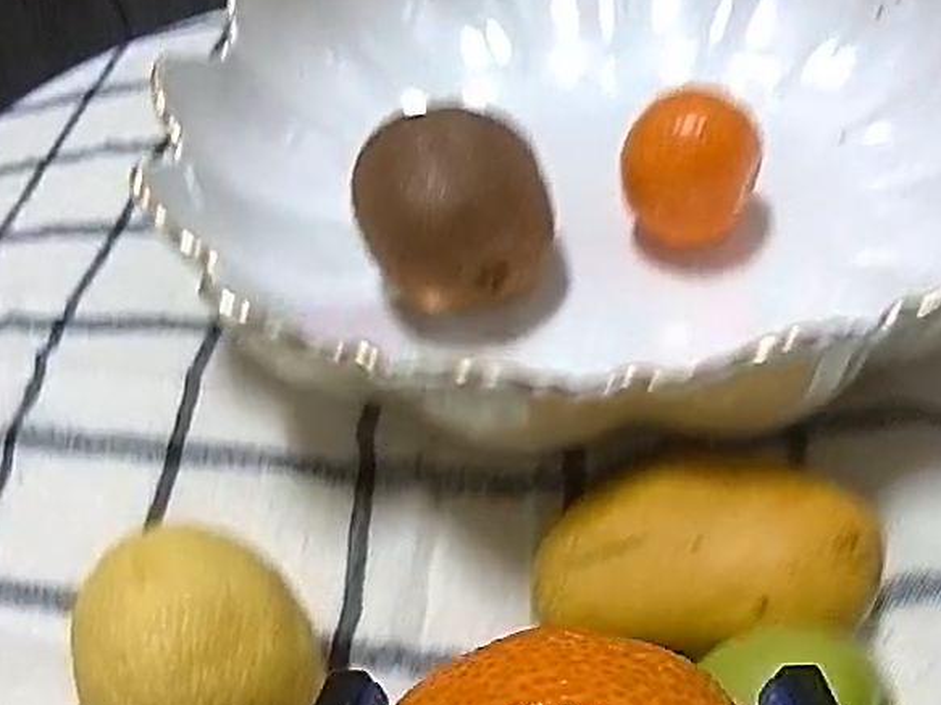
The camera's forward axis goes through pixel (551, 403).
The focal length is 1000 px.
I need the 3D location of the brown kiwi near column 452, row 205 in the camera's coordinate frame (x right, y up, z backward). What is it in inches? -1.2, 2.4, -10.1
